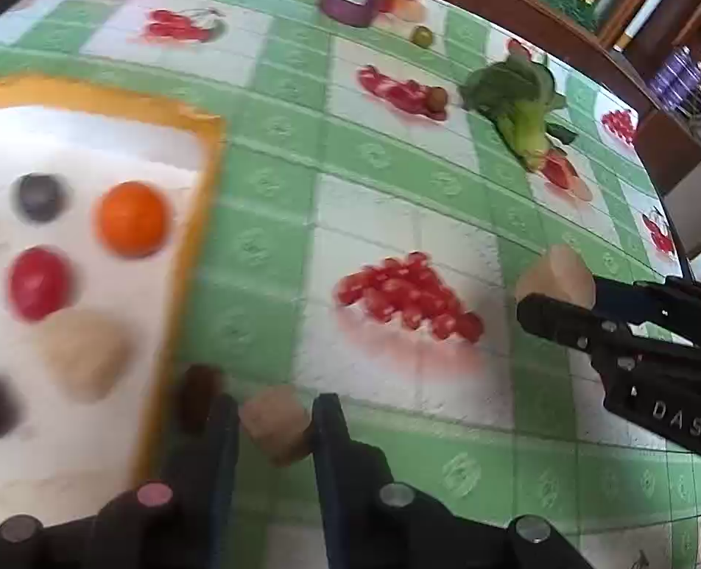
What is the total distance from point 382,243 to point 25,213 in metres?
0.196

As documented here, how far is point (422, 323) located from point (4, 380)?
0.688 ft

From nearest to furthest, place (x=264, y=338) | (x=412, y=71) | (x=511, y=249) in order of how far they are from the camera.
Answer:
1. (x=264, y=338)
2. (x=511, y=249)
3. (x=412, y=71)

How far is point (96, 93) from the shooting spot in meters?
0.189

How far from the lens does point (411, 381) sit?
0.744 feet

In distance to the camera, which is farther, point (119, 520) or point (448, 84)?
point (448, 84)

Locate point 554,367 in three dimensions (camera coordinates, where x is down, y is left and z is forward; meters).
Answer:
(0.054, -0.138, 0.277)

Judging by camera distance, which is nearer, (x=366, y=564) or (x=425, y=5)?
(x=366, y=564)

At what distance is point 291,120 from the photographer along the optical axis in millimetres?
293

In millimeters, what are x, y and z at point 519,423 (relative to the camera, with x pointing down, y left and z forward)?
(79, -101, 243)

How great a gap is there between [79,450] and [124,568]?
119mm

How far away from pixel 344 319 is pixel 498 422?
4.19 inches

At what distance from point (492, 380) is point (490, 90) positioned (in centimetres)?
26.4

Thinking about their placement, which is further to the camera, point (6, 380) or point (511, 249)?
point (511, 249)

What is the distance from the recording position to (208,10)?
34.1 centimetres

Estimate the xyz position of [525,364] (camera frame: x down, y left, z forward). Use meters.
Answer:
(0.049, -0.111, 0.267)

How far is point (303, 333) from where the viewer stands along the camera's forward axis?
21.5cm

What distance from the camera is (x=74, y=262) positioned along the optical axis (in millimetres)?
183

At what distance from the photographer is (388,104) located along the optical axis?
0.351m

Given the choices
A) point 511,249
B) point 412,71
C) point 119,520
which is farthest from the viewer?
point 412,71

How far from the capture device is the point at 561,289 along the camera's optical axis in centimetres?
19.2

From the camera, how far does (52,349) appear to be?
133 millimetres

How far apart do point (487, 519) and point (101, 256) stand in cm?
23.4
